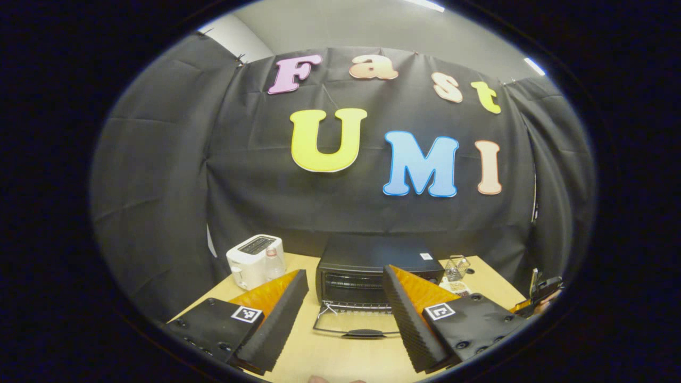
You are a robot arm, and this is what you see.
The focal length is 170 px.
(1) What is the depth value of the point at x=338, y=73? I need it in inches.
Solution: The point at x=338, y=73 sits about 27.4 in away.
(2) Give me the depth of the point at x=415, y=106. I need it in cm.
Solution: It's roughly 66.6 cm from the lens.
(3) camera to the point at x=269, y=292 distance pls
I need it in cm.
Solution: It's roughly 9.5 cm from the lens.
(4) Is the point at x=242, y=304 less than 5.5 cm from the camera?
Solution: No
